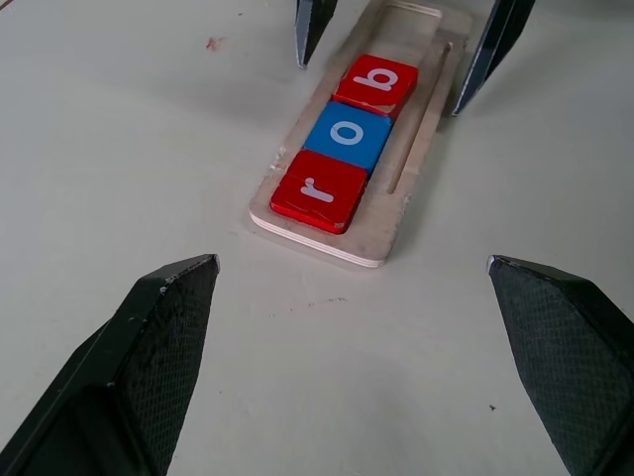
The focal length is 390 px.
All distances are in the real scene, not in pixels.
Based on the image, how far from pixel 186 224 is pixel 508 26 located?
155 mm

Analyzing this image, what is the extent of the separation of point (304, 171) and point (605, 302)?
0.112m

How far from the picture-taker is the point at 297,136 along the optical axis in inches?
6.70

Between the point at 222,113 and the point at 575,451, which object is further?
the point at 222,113

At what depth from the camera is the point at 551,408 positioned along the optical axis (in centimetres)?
7.6

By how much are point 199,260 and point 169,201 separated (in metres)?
0.078

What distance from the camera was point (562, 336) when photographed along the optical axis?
72mm

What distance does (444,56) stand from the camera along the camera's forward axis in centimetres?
20.3

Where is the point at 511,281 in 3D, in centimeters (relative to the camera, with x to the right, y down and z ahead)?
(4.5, 0.9, 9.0)

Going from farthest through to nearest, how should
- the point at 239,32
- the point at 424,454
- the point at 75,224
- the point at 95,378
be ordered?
the point at 239,32 → the point at 75,224 → the point at 424,454 → the point at 95,378

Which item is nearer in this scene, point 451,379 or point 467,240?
point 451,379

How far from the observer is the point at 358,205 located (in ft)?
0.516

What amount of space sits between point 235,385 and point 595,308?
0.105 meters

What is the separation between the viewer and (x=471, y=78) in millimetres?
173

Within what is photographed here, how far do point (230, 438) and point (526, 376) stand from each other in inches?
3.45

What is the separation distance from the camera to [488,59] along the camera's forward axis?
0.548 ft

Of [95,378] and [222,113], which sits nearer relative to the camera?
[95,378]

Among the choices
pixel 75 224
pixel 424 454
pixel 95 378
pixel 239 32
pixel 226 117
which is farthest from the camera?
pixel 239 32

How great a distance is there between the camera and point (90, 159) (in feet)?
0.552

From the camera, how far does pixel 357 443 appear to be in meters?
0.124

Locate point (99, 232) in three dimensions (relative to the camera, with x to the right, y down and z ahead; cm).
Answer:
(-8.5, -0.3, 15.2)

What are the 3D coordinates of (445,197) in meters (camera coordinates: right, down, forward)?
(0.055, -0.018, 0.168)
